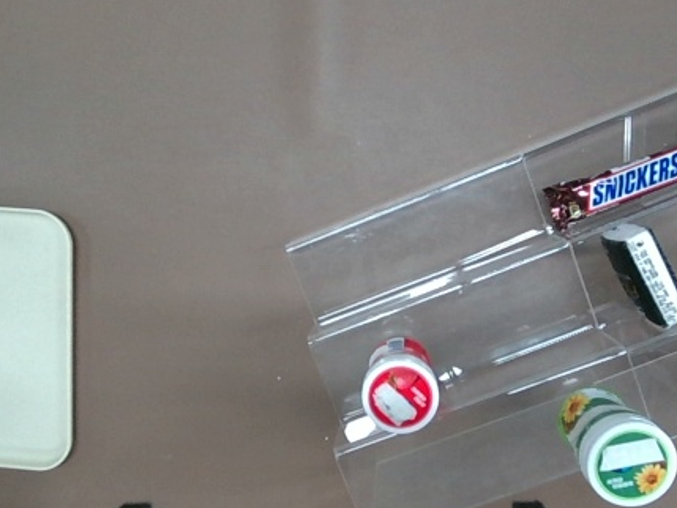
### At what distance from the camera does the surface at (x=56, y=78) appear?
around 0.602 m

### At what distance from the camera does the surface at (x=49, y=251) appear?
around 0.613 m

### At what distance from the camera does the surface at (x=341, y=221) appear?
around 0.580 m

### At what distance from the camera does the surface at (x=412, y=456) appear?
around 0.546 m

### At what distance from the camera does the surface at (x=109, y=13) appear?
around 0.590 m

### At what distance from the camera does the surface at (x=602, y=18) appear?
around 0.545 m

